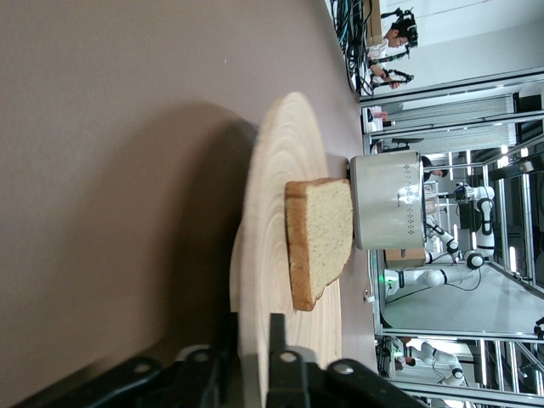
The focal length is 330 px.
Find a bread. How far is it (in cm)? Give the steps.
Pixel: (321, 239)
Opposite edges: (317, 179), (321, 296)
Size in the image = √((321 - 317)² + (296 - 179)²) = 117 px
Actual size ≈ 10.6 cm
Depth = focal length · actual size / size in the image = 330 · 10.6 / 117 = 29.9 cm
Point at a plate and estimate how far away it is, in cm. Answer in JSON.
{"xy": [272, 204], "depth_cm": 24.6}
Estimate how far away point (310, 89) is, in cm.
50.9
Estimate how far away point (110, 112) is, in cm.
13.6
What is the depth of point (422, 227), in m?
0.770
